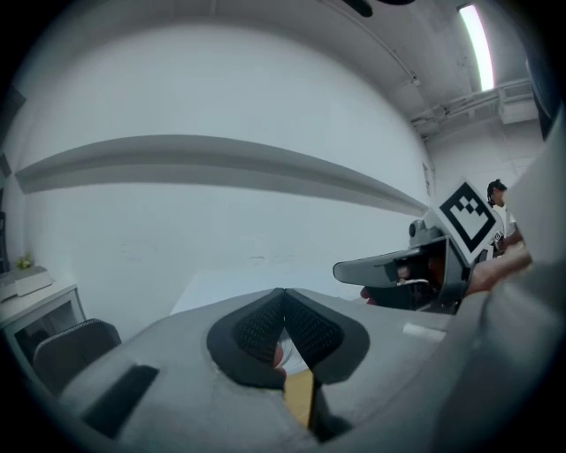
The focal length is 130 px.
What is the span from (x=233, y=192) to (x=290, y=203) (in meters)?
0.32

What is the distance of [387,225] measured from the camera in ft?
4.15

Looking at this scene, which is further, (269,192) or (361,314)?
(269,192)

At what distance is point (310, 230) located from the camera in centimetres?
82.0

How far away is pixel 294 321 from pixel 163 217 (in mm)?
707

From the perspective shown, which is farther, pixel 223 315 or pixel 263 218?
pixel 263 218

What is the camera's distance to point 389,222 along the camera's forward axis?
128.8 cm

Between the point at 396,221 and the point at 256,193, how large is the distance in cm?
170.5

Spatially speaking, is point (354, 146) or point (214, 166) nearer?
point (214, 166)

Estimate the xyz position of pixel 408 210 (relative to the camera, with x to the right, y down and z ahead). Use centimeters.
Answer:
(189.8, -23.5, 160.4)

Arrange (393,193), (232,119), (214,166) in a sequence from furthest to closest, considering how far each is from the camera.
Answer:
(393,193) > (214,166) > (232,119)

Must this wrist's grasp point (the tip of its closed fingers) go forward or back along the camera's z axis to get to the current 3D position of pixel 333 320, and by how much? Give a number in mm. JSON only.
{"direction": "back", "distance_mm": 50}

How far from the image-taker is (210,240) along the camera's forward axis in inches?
23.05

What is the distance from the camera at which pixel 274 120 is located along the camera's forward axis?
541 mm

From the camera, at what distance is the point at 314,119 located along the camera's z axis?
63.4 centimetres

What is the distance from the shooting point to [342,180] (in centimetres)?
94.3

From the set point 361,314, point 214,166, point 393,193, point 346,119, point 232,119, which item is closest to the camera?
point 361,314

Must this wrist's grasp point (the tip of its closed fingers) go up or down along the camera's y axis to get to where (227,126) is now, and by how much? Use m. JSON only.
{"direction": "up", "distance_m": 0.465}

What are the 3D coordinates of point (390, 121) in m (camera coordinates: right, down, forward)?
(1.251, -1.225, 1.077)

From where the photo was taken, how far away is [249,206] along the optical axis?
0.67 meters

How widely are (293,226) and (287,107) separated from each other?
2.174 ft

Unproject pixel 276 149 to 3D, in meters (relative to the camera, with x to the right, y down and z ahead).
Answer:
(-0.036, -0.352, 0.572)

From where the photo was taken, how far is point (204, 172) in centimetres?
57.1

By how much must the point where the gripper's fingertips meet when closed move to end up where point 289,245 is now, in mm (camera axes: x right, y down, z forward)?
(24, 62, 647)

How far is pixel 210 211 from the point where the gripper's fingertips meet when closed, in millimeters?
608

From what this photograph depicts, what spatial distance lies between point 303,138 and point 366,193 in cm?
83.3

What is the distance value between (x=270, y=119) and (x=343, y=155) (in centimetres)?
47.6
